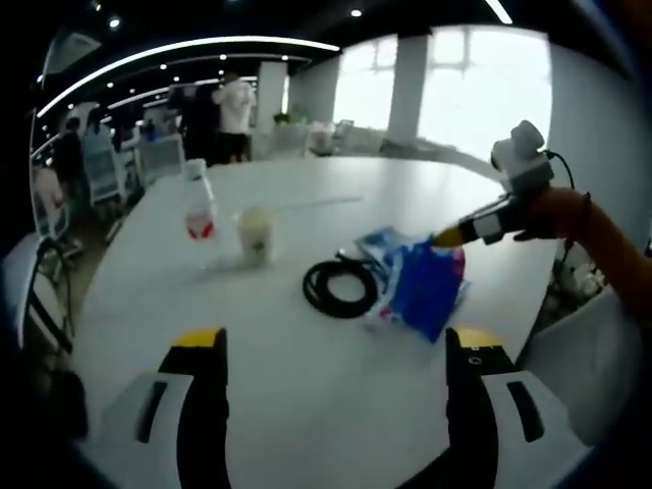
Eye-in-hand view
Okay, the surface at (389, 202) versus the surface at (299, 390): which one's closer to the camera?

The surface at (299, 390)

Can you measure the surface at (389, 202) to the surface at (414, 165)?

About 840 millimeters

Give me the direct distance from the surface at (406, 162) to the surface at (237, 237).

About 1324 millimeters

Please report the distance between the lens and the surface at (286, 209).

About 530 millimeters

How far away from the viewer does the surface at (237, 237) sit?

About 400 millimeters

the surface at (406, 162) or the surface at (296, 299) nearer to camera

The surface at (296, 299)

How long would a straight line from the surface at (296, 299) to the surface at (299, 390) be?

About 133 millimeters

